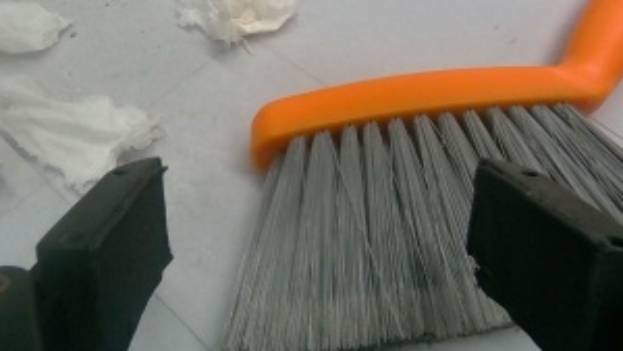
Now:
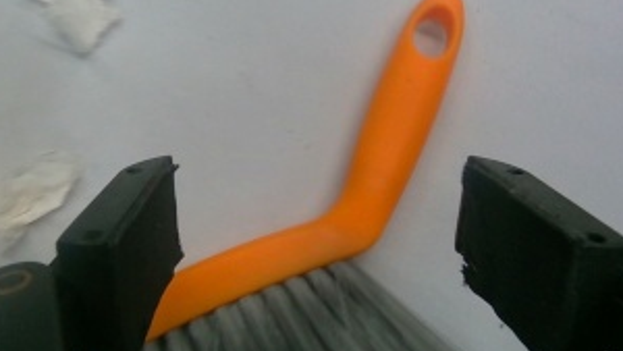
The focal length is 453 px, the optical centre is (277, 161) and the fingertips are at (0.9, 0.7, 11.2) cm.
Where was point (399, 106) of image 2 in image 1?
[622, 5]
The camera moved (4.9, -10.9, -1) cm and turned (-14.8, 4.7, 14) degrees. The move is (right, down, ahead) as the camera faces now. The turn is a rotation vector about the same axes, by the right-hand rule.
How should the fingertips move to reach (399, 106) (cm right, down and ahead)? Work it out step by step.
Same point in image 1: (622, 5)
Lens distortion: small
Corrected for the turn = (622, 5) rotated by (14.8, -4.7, -14) degrees = (549, -215)
Parallax in y = -215 - 106 = -321 px
Pixels from centre = -215 - 161 = -376 px
Depth = (focal length * move down - pixels from centre * move ahead) / parallax = (453 * (-10.9) - (-376) * (-1)) / (-321) = (-4937.7 - 376) / (-321) = -5313.7 / (-321) = 16.6 cm
Right of the camera = (x - centre x) * depth / focal length = (399 - 277) * 16.6 / 453 = 4.5 cm
Down from the camera = (y - centre y) * depth / focal length = (106 - 161) * 16.6 / 453 = -2.0 cm
Offset = (right, down, depth) - fingertips = (4.5, -2.0, 16.6) - (0.9, 0.7, 11.2) = (3.6, -2.7, 5.4) cm
If I closed now, would that point be between the fingertips? no
